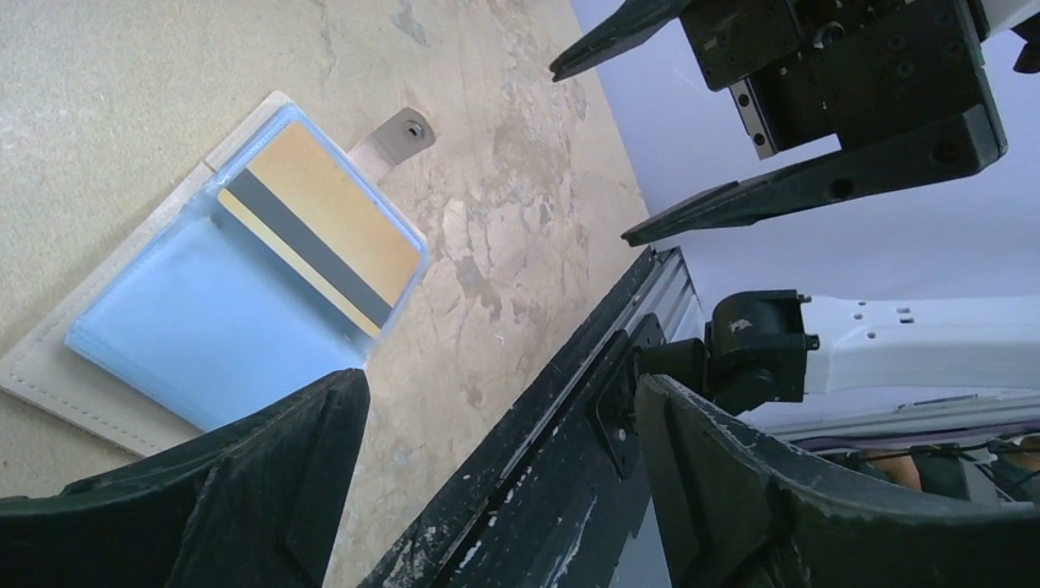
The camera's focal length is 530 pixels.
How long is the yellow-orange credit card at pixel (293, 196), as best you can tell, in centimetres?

8.6 cm.

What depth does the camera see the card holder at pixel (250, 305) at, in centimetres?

19.6 cm.

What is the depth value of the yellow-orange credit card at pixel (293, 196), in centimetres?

I'd say 21.6 cm.

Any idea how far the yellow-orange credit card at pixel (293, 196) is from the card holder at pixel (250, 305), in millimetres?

The distance is about 49 mm.

